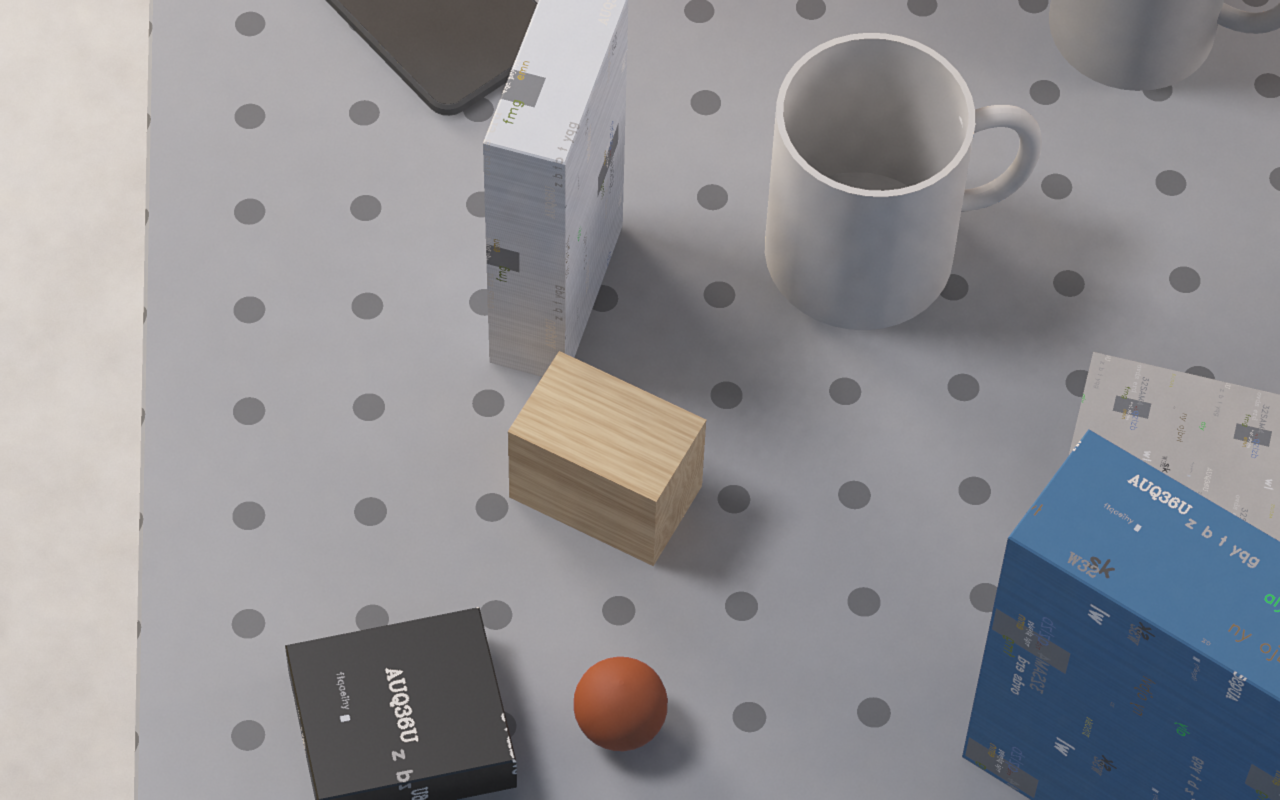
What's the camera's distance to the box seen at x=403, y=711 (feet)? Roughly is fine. Roughly 5 ft
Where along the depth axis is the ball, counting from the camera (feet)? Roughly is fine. Roughly 5 ft
